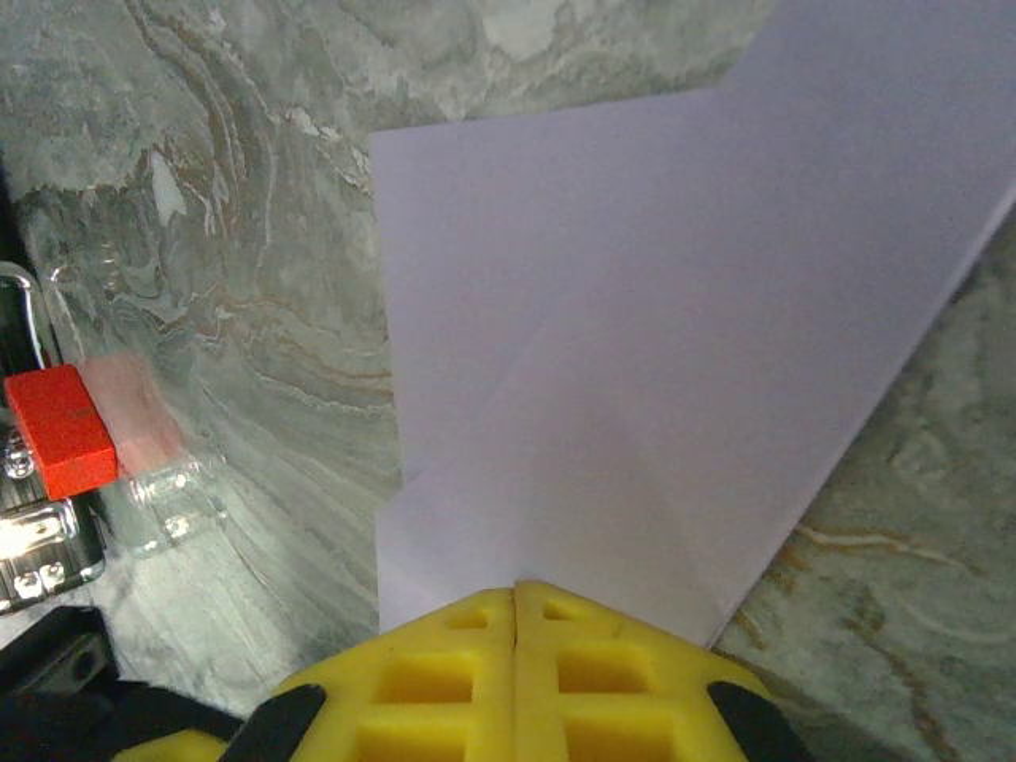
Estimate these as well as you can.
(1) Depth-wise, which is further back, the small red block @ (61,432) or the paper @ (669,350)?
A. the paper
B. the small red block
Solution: B
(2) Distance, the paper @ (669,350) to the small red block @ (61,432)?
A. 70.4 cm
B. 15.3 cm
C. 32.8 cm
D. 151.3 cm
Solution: C
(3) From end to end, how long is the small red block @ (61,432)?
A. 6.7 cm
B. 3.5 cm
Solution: A
